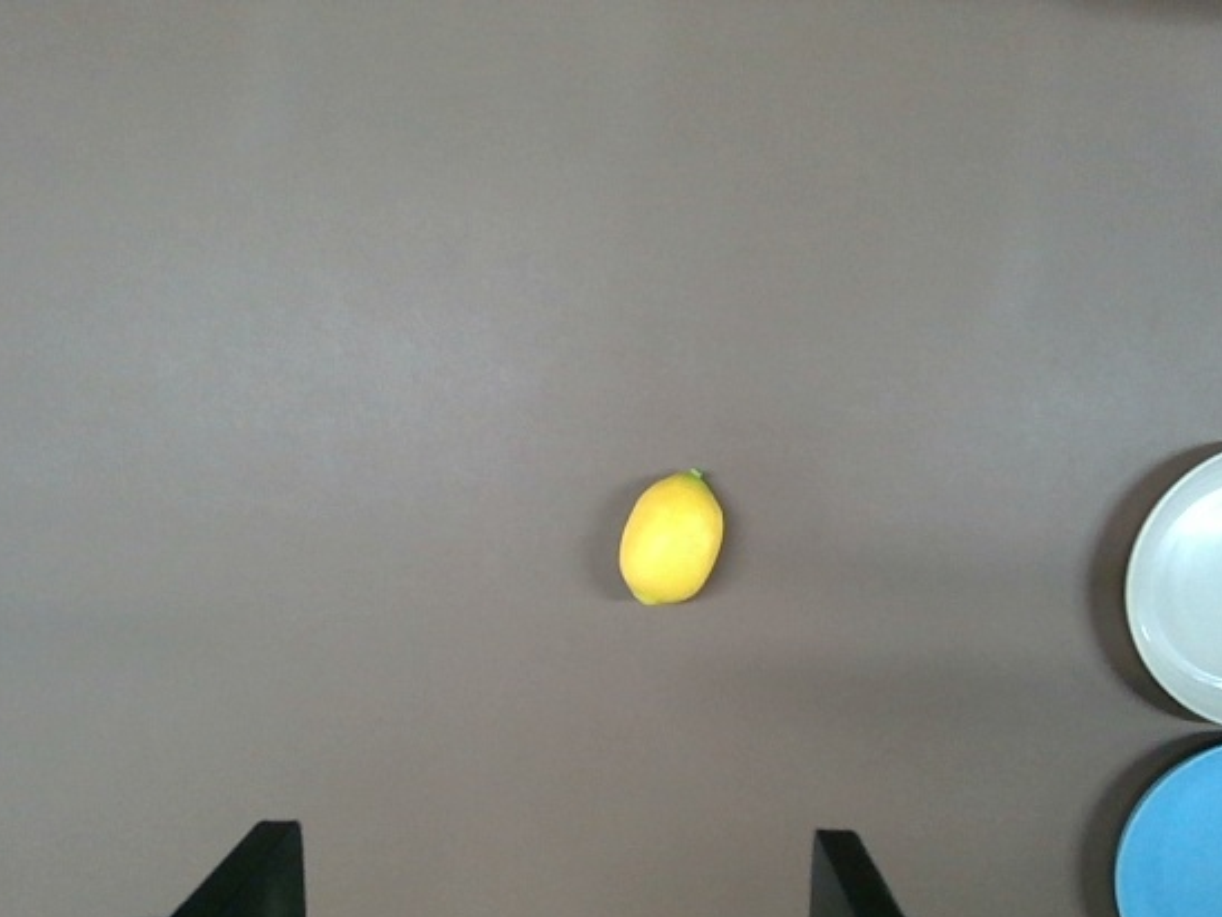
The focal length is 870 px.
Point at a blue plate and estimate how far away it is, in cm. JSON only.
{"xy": [1218, 857], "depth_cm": 60.7}
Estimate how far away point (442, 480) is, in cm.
60.5
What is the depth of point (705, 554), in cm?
55.0
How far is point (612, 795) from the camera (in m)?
0.622
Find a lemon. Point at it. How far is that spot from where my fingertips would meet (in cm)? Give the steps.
Where the fingertips would meet: at (559, 872), depth ~ 16.4 cm
Lemon: at (674, 529), depth ~ 54.2 cm
Ahead = object depth - fingertip depth = 54.2 - 16.4 = 37.8 cm
Right of the fingertips ~ 4.9 cm
Down from the fingertips ~ -7.2 cm
Distance = sqrt(ahead**2 + right**2 + down**2) = sqrt(37.8**2 + 4.9**2 + (-7.2)**2) = 38.8 cm
